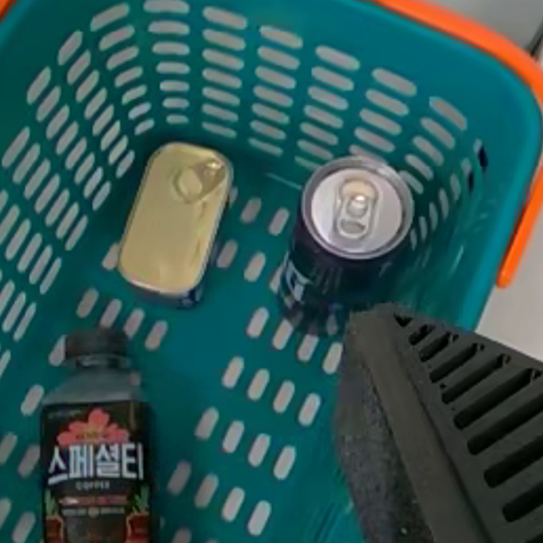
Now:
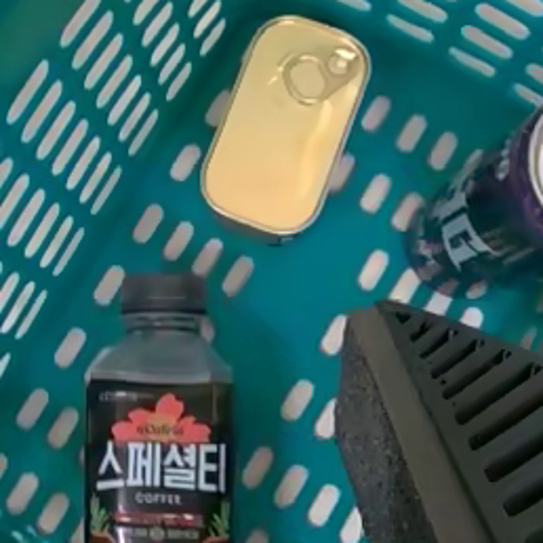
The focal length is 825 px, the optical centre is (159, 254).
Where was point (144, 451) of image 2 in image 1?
[81, 451]
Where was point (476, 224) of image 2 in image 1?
[299, 266]
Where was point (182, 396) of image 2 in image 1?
[107, 410]
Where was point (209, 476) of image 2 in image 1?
[130, 467]
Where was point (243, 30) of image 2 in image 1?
[148, 158]
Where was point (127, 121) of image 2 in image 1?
[61, 223]
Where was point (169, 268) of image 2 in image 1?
[103, 330]
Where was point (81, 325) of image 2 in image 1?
[40, 382]
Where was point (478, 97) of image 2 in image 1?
hidden
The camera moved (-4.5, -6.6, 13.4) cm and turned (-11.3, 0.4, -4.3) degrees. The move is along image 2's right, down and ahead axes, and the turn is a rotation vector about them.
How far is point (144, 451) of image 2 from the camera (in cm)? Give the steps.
Match in image 1: (81, 451)
Lens distortion: small
Corrected for the turn = (81, 451) rotated by (11.3, -0.4, 4.3) degrees = (69, 279)
Shift in y = 279 - 451 = -172 px
Pixels from centre = 279 - 254 = 25 px
Depth = (focal length * move down - pixels from centre * move ahead) / shift = (825 * (-6.6) - 25 * 13.4) / (-172) = (-5445 - 335) / (-172) = -5780 / (-172) = 33.6 cm
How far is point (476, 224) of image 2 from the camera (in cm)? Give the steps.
Match in image 1: (299, 266)
Lens distortion: small
Corrected for the turn = (299, 266) rotated by (11.3, -0.4, 4.3) degrees = (300, 112)
Shift in x = 300 - 476 = -176 px
Pixels from centre = 300 - 159 = 141 px
Depth = (focal length * move right - pixels from centre * move ahead) / shift = (825 * (-4.5) - 141 * 13.4) / (-176) = (-3712.5 - 1889.4) / (-176) = -5601.9 / (-176) = 31.8 cm
